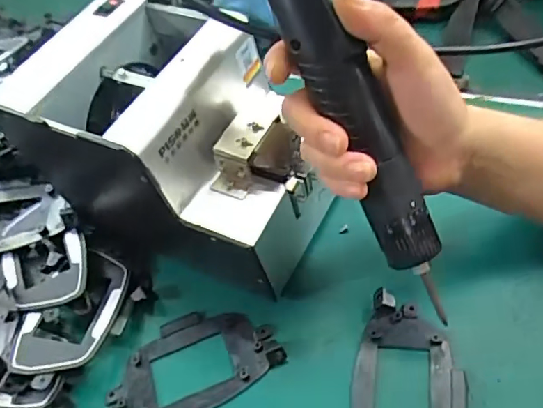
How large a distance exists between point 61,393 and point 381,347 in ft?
0.714

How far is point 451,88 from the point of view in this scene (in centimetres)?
26.2

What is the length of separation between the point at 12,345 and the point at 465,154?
0.324 m

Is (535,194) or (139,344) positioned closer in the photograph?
(535,194)

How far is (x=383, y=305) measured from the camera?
33.6 cm

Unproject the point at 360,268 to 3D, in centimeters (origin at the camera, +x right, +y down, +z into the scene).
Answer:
(6.8, 4.9, 37.0)

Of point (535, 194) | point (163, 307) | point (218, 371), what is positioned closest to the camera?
point (535, 194)

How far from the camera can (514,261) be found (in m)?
0.347

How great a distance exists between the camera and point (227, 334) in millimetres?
361

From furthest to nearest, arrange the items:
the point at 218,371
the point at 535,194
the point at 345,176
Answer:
the point at 218,371
the point at 535,194
the point at 345,176

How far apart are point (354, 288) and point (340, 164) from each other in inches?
4.99

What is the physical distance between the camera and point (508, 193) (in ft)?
0.994

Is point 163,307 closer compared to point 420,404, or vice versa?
point 420,404

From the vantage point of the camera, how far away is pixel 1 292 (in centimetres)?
38.9

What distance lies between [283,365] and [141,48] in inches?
9.69

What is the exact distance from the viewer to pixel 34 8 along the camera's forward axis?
2.485ft

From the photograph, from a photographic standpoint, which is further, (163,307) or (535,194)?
(163,307)

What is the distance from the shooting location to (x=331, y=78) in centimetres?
26.2

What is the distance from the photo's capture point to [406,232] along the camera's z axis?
0.273 meters

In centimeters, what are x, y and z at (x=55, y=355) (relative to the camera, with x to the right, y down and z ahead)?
(-14.4, 10.4, 36.1)

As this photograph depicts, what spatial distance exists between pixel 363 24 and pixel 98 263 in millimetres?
278

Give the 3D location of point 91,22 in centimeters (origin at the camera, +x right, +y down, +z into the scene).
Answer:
(-12.1, -12.5, 37.1)

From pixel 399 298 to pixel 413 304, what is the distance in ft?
0.035
